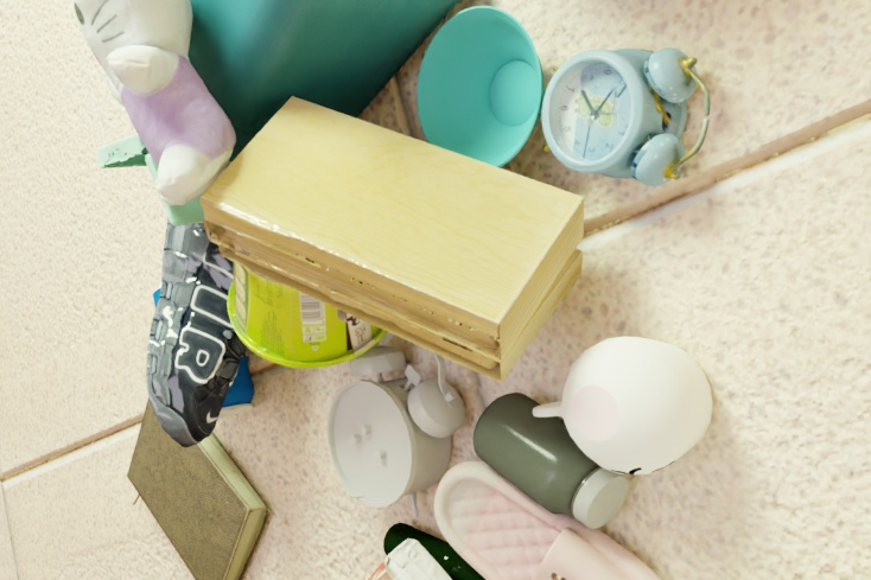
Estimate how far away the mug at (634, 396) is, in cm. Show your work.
Edge pixels: (580, 355), (692, 449)
True size ≈ 9.8 cm
Size in the image = √((692 - 580)² + (449 - 355)²) = 146 px
Focal length ≈ 1090 px
Distance from the camera = focal length · true size / size in the image = 1090 · 9.8 / 146 = 73.2 cm
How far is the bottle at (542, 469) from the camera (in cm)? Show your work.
Edge pixels: (482, 411), (617, 513)
True size ≈ 12.1 cm
Size in the image = √((617 - 482)² + (513 - 411)²) = 169 px
Distance from the camera = focal length · true size / size in the image = 1090 · 12.1 / 169 = 78.0 cm
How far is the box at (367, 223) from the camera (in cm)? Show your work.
Edge pixels: (238, 155), (561, 300)
True size ≈ 25.8 cm
Size in the image = √((561 - 238)² + (300 - 155)²) = 354 px
Distance from the camera = focal length · true size / size in the image = 1090 · 25.8 / 354 = 79.4 cm
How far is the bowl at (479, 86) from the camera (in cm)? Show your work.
Edge pixels: (487, 5), (489, 164)
True size ≈ 11.8 cm
Size in the image = √((489 - 487)² + (164 - 5)²) = 159 px
Distance from the camera = focal length · true size / size in the image = 1090 · 11.8 / 159 = 80.9 cm
